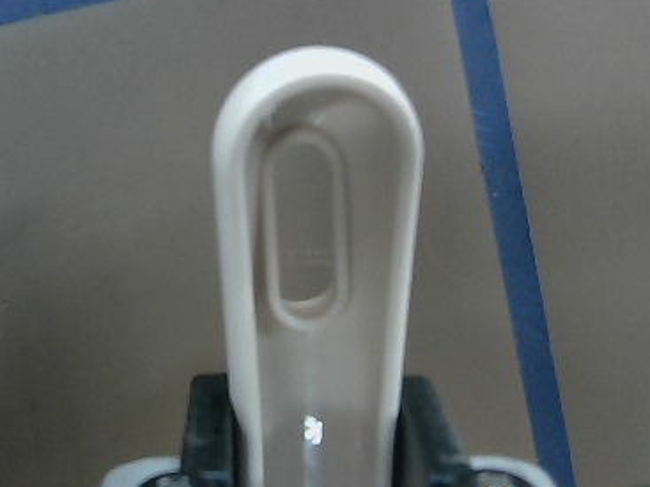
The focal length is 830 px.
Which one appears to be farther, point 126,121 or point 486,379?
point 486,379

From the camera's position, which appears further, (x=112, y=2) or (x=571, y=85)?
(x=571, y=85)

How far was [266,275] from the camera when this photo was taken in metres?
0.15

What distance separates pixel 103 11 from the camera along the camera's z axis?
20.4cm

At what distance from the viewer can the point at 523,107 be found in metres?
0.23

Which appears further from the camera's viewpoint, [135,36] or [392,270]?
[135,36]

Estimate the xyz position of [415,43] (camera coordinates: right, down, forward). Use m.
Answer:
(0.023, -0.052, 0.217)

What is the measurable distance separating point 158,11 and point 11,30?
1.47 inches

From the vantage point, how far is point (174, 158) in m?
0.21

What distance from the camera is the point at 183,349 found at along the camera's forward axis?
0.22 meters

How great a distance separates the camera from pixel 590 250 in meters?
0.23

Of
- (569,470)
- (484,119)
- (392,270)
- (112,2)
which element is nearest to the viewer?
(392,270)

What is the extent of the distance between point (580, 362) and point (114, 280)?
0.430 feet

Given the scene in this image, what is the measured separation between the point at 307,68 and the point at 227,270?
0.117ft

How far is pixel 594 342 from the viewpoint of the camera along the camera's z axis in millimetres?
240

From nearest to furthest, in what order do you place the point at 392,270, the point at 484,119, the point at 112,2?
the point at 392,270
the point at 112,2
the point at 484,119

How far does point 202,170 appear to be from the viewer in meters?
0.21

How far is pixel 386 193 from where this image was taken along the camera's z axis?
0.463ft

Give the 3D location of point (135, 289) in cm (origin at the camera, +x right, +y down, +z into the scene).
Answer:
(-5.0, 1.2, 21.7)

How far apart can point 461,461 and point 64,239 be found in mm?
128

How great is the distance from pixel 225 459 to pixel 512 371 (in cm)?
13.2

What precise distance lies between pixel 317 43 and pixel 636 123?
90 millimetres

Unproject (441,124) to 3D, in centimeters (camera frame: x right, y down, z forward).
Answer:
(3.1, -3.2, 22.2)
